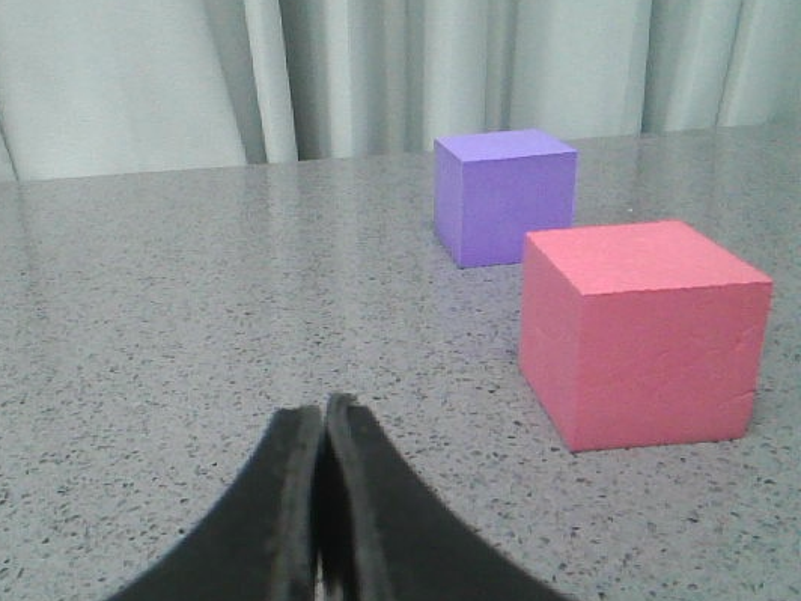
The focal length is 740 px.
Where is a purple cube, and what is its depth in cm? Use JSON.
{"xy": [503, 196], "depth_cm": 38.7}
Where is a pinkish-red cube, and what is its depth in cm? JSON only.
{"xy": [639, 335], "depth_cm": 23.4}
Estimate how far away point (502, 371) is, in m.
0.301
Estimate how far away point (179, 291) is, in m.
0.397
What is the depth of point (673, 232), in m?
0.271
